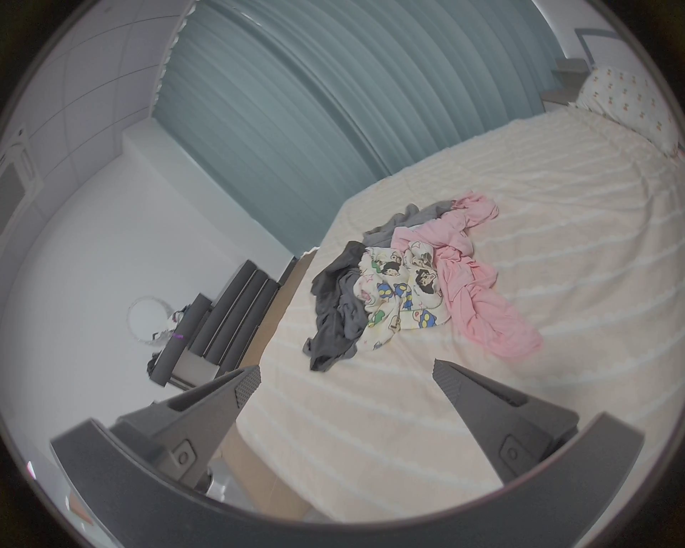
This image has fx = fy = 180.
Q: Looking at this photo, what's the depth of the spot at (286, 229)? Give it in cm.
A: Approximately 216.7 cm.
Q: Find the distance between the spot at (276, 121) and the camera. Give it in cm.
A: It's 119.1 cm away.
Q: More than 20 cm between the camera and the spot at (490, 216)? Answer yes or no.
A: Yes
